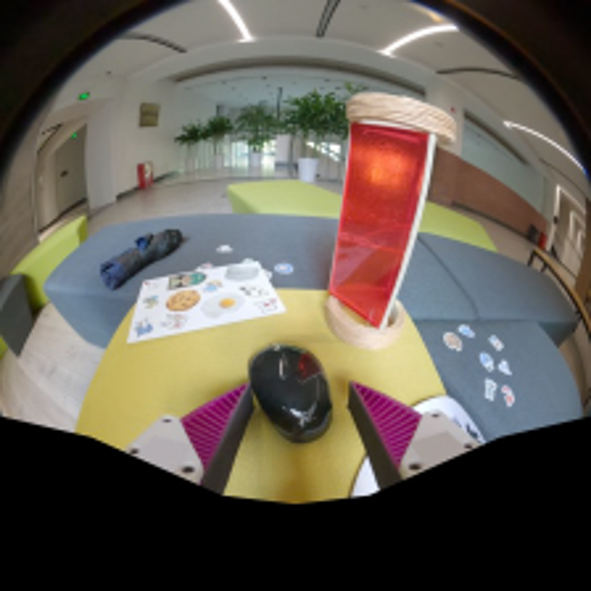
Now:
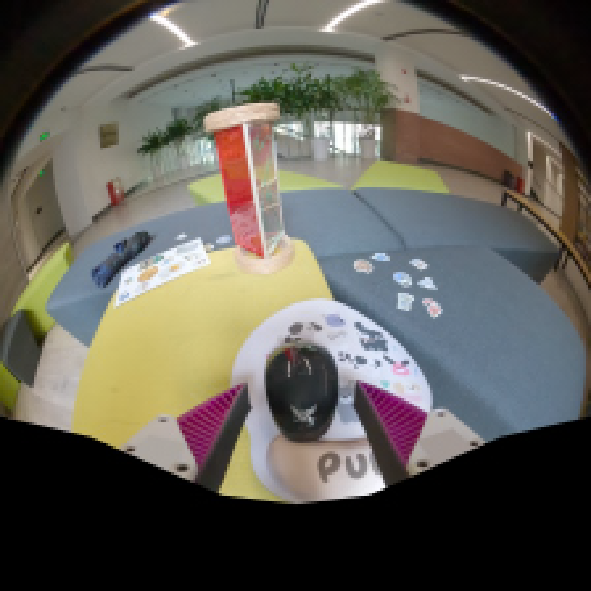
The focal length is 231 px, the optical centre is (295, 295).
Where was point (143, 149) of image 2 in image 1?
[181, 138]
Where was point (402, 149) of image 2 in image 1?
[439, 189]
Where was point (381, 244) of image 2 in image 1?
[460, 311]
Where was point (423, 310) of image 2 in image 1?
[501, 398]
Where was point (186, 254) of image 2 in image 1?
[242, 284]
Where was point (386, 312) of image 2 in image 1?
[474, 401]
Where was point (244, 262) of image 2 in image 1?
[346, 326]
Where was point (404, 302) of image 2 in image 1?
[490, 390]
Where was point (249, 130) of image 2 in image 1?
[434, 145]
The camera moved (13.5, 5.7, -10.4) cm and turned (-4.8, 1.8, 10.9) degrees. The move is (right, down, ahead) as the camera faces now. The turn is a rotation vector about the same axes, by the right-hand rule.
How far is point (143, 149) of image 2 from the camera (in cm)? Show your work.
Match in image 1: (181, 138)
Lens distortion: too large to triangulate
Estimated depth ≈ 413.7 cm
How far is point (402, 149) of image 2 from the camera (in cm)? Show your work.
Match in image 1: (439, 189)
Lens distortion: too large to triangulate
Estimated depth ≈ 369.8 cm
